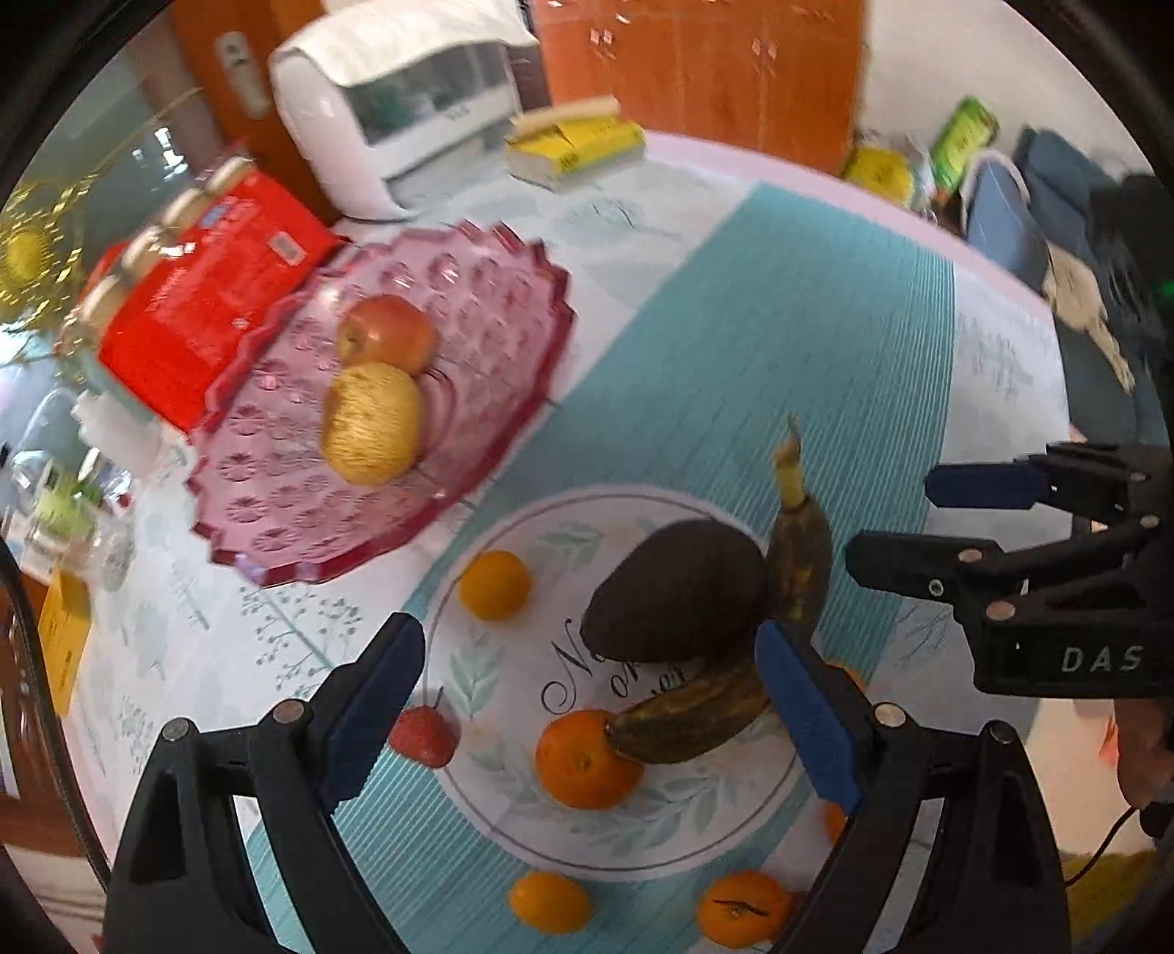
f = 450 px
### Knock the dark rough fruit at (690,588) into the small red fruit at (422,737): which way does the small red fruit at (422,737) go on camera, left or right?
left

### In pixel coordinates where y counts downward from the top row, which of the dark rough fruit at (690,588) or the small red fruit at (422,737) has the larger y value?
the small red fruit

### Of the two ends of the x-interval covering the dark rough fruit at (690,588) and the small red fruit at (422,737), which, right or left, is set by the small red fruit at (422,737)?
left

